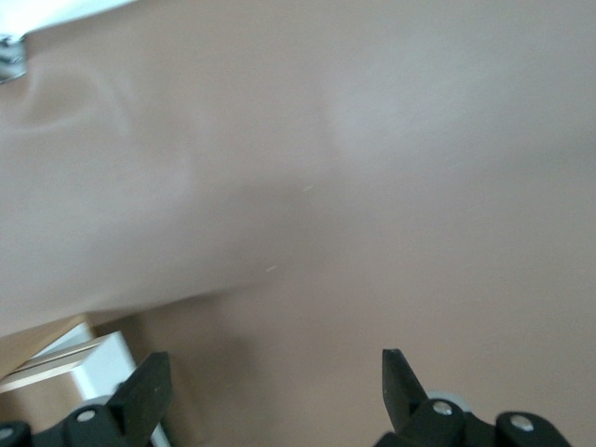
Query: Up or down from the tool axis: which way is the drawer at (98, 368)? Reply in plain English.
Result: In the end effector's frame, pointing straight at the drawer at (98, 368) requires the gripper to move down.
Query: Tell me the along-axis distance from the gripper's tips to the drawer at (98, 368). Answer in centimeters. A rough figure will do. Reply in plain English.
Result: The forward offset of the drawer at (98, 368) from the gripper's fingertips along the gripper's pointing direction is 25 cm.
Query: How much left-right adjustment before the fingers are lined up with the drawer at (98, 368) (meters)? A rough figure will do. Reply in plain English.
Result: The lateral shift required before the jaws line up with the drawer at (98, 368) is 0.23 m left.
